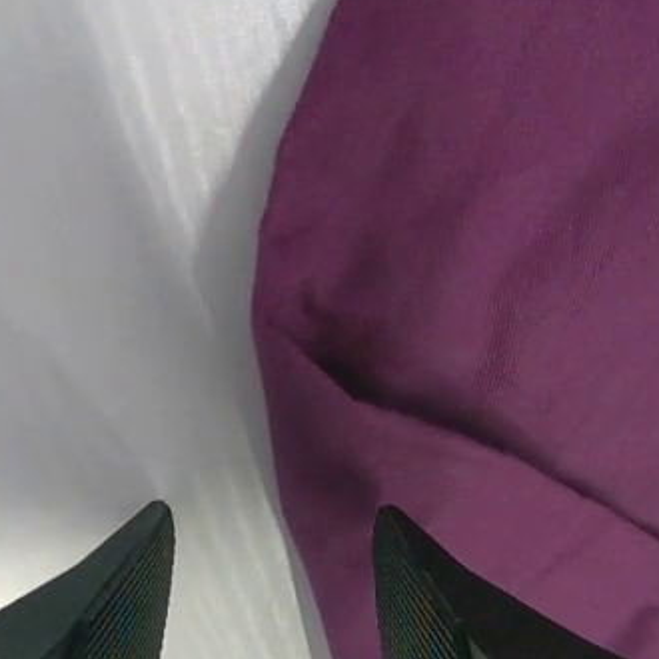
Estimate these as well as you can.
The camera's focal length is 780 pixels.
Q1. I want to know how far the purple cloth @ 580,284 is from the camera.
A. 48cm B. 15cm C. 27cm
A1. B

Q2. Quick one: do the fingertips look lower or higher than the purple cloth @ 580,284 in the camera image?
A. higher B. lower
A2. B

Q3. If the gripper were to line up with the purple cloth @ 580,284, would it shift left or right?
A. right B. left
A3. A

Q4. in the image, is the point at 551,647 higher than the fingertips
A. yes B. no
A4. B

